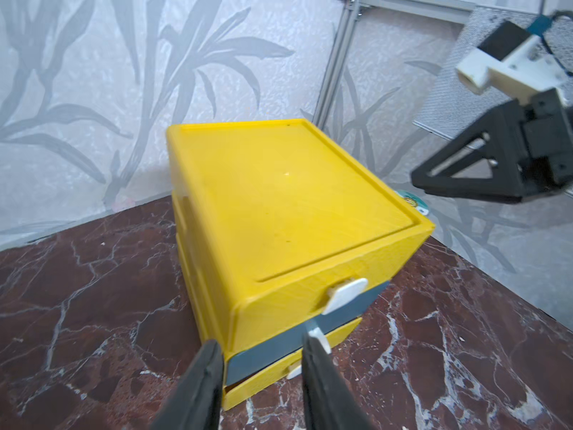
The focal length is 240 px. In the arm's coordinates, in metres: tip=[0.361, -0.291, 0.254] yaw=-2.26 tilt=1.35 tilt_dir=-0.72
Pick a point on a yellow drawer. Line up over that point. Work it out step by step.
Yellow drawer: pixel (275, 371)
Where the gripper would land: below the image
Error right in the image: about 0.043 m
Error up in the image: about 0.059 m
Image right, in the arm's axes = (cos(yaw), sin(yaw)) = (cos(-2.26), sin(-2.26)) = (-0.636, -0.772)
Image up, in the arm's axes = (-sin(yaw), cos(yaw)) = (0.772, -0.636)
Move = error right * image right + error up * image up = 0.043 * (-0.636, -0.772) + 0.059 * (0.772, -0.636) = (0.018, -0.071) m
Goal = tip + move = (0.361, -0.291) + (0.018, -0.071) = (0.379, -0.362) m
Distance to move = sqrt(0.018^2 + (-0.071)^2) = 0.073 m
Lined up to begin with (within 0.02 m)? 0.073 >= 0.02, so no
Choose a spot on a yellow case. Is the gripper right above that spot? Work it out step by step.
Yellow case: pixel (290, 221)
Where the gripper would land: below the image
Error right in the image: about 0.025 m
Error up in the image: about 0.098 m
Image right, in the arm's axes = (cos(yaw), sin(yaw)) = (cos(-2.26), sin(-2.26)) = (-0.636, -0.772)
Image up, in the arm's axes = (-sin(yaw), cos(yaw)) = (0.772, -0.636)
Move = error right * image right + error up * image up = 0.025 * (-0.636, -0.772) + 0.098 * (0.772, -0.636) = (0.060, -0.082) m
Goal = tip + move = (0.361, -0.291) + (0.060, -0.082) = (0.421, -0.373) m
Distance to move = sqrt(0.060^2 + (-0.082)^2) = 0.102 m
Lined up (within 0.02 m)? 0.102 >= 0.02, so no
